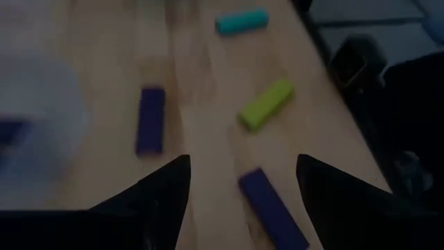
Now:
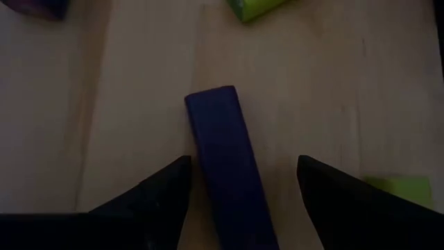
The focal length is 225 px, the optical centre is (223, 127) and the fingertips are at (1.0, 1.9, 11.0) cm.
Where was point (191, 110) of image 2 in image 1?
[243, 184]
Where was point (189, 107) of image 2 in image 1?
[241, 184]
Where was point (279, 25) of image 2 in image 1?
[270, 129]
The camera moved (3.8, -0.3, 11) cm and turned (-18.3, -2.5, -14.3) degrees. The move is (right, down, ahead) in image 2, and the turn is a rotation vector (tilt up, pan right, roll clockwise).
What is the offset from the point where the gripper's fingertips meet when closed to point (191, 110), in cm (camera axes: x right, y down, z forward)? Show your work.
In image 1: (243, 184)
Lens distortion: small
With the camera's turn undone = (243, 184) rotated by (18.3, 2.5, 14.3) degrees = (247, 116)
Disparity in x = 247 - 191 = 56 px
Pixels from centre = 247 - 223 = 24 px
Depth = (focal length * move right - pixels from centre * move ahead) / disparity = (225 * 3.8 - 24 * 11) / 56 = (855 - 264) / 56 = 591 / 56 = 10.6 cm
Right of the camera = (x - centre x) * depth / focal length = (191 - 223) * 10.6 / 225 = -1.5 cm
Down from the camera = (y - centre y) * depth / focal length = (110 - 127) * 10.6 / 225 = -0.8 cm
Offset = (right, down, depth) - fingertips = (-1.5, -0.8, 10.6) - (1.0, 1.9, 11.0) = (-2.5, -2.7, -0.4) cm
Between the fingers? no
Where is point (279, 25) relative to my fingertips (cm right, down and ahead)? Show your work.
In image 1: (270, 129)
Lens distortion: small
With the camera's turn undone = (270, 129) rotated by (18.3, 2.5, 14.3) degrees = (290, 69)
Disparity in y = 69 - 25 = 44 px
Pixels from centre = 69 - 127 = -58 px
Depth = (focal length * move down - pixels from centre * move ahead) / disparity = (225 * (-0.3) - (-58) * 11) / 44 = (-67.5 - (-638)) / 44 = 570.5 / 44 = 13.0 cm
Right of the camera = (x - centre x) * depth / focal length = (279 - 223) * 13.0 / 225 = 3.2 cm
Down from the camera = (y - centre y) * depth / focal length = (25 - 127) * 13.0 / 225 = -5.9 cm
Offset = (right, down, depth) - fingertips = (3.2, -5.9, 13.0) - (1.0, 1.9, 11.0) = (2.2, -7.8, 2.0) cm
Between the fingers? no
